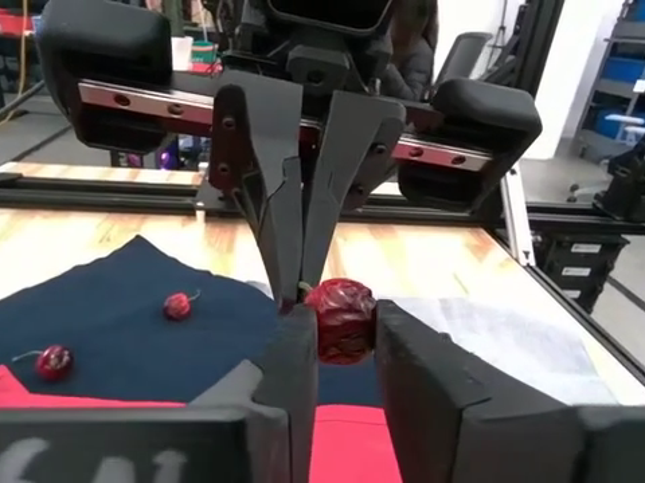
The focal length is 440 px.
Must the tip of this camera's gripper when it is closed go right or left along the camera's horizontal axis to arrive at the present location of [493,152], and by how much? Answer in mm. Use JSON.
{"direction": "right", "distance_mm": 73}

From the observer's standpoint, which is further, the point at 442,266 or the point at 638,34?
the point at 638,34

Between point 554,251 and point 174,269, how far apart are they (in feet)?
1.859

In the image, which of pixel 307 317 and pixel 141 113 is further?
pixel 141 113

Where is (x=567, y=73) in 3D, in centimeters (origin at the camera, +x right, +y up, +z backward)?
(201.6, 139.1, -366.3)

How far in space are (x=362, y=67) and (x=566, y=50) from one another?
418.2cm

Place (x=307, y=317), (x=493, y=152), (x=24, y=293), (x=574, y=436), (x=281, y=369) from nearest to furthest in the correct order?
(x=574, y=436), (x=281, y=369), (x=307, y=317), (x=493, y=152), (x=24, y=293)

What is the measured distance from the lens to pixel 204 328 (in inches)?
14.90

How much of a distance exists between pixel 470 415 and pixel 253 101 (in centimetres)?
12.7

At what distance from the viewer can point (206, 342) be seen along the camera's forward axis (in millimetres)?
362

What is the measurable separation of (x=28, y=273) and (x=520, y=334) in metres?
0.496

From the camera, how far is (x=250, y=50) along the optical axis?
0.565 feet

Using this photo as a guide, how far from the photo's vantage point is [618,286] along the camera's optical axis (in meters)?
2.273

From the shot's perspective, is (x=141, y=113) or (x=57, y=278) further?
(x=57, y=278)

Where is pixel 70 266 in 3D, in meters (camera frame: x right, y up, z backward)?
(-0.268, -0.026, -0.448)

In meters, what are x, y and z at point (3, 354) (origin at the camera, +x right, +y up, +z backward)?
(-0.249, -0.088, -0.323)

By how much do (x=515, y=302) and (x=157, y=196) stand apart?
1.559 feet

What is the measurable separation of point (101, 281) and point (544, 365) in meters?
0.425

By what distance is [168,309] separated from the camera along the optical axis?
37.9 centimetres

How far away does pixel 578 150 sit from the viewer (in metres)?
4.194

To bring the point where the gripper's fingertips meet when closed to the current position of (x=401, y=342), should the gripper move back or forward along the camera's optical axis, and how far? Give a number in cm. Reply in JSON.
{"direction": "back", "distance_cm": 2.8}

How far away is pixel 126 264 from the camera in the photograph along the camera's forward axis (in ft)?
1.483

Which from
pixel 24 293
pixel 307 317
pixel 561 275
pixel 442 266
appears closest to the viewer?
pixel 307 317

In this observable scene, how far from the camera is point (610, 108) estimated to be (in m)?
3.999

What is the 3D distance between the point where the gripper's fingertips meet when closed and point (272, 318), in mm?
300

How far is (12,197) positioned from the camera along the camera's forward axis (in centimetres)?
55.4

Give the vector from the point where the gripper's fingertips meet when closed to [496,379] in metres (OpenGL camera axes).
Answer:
(0.021, -0.001, 0.043)
